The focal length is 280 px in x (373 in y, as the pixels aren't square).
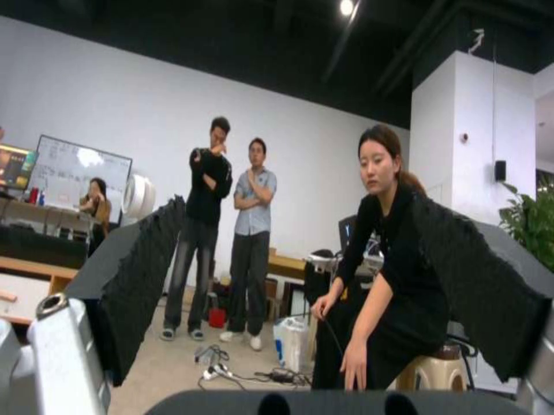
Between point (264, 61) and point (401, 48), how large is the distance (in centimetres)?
239.4

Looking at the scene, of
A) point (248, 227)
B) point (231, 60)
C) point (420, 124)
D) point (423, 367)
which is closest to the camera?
point (423, 367)

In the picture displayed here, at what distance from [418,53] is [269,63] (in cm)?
258.0

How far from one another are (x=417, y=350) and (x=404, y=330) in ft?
0.310

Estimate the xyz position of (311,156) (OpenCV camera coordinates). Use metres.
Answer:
(0.625, -0.722, 5.233)

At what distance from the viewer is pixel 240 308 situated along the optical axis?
9.107 feet

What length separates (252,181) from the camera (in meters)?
2.754

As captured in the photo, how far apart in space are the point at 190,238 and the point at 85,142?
3426 millimetres

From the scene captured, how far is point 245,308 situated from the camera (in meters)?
2.842

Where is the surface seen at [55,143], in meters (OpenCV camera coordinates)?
(-3.670, -0.807, 4.620)

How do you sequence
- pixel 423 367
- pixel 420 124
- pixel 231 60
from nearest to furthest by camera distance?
pixel 423 367, pixel 420 124, pixel 231 60

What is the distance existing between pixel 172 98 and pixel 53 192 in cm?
259.0

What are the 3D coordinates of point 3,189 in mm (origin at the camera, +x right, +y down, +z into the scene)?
(-2890, -149, 2961)

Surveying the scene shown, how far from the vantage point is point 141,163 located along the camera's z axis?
4.859 metres

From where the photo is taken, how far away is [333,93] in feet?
17.827

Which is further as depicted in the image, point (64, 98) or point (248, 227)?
point (64, 98)

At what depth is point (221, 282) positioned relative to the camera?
4001 millimetres

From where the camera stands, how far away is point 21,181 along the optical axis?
3.004 meters

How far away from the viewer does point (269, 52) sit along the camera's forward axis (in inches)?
211.13

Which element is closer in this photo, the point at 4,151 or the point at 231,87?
the point at 4,151

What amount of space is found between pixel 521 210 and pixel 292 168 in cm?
324.7

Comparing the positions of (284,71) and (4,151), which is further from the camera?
(284,71)

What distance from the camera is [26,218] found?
3058 mm
